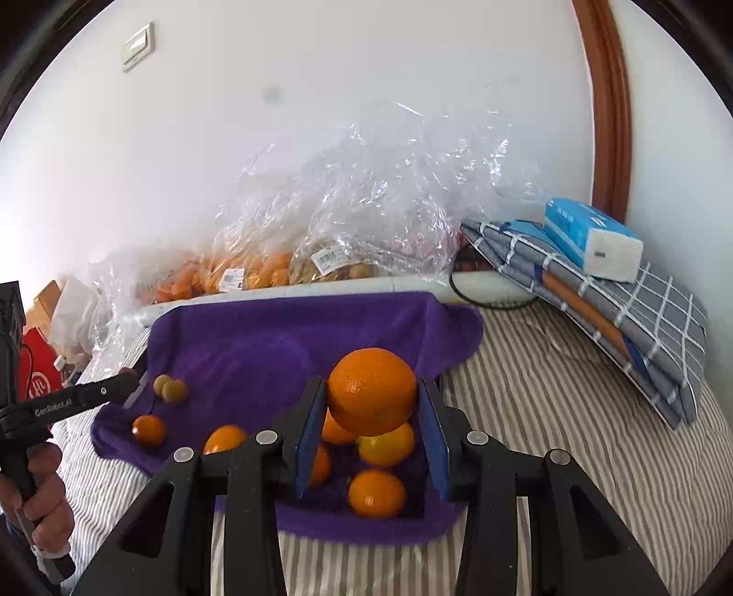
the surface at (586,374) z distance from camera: 19.4 centimeters
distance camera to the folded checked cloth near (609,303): 17.2 centimeters
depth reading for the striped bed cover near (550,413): 17.7 centimeters
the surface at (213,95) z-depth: 29.4 centimeters
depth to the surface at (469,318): 24.3 centimeters
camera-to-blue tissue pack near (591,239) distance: 22.5 centimeters
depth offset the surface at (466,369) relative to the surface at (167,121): -7.6 centimeters
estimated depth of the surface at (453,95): 30.9 centimeters
